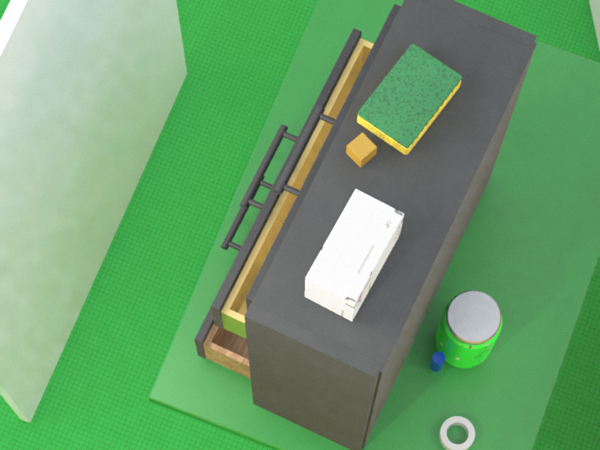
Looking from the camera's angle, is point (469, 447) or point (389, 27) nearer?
point (389, 27)

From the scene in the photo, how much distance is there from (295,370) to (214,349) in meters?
0.28

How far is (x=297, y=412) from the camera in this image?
2225 mm

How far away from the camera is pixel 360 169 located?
1.91 meters

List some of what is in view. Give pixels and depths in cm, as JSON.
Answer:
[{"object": "cube", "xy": [361, 149], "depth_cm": 189.5}, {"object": "sponge", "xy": [409, 99], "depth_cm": 191.3}]

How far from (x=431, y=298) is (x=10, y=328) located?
0.74m

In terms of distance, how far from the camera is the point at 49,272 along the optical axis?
8.966 feet

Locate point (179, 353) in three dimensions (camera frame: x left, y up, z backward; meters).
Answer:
(0.176, -0.188, -2.341)

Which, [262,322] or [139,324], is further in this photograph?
[139,324]

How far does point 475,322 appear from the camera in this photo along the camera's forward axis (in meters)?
2.21

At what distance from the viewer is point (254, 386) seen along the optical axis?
2.20m

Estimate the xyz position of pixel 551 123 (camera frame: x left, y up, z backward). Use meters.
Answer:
(-0.386, 0.156, -2.458)

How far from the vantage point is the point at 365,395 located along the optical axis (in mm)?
1941

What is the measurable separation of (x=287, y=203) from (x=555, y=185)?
1.706ft

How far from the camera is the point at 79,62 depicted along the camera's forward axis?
245.1cm

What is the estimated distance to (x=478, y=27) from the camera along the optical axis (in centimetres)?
197.4

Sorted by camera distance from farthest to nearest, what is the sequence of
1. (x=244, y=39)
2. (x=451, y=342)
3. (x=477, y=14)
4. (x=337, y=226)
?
(x=244, y=39) > (x=451, y=342) > (x=477, y=14) > (x=337, y=226)

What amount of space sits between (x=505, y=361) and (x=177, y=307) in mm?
905
